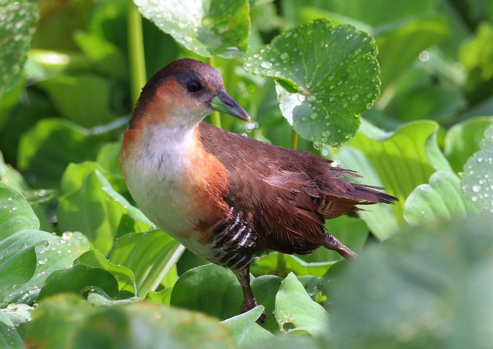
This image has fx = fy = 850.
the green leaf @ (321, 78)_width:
6 centimetres
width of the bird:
7 centimetres
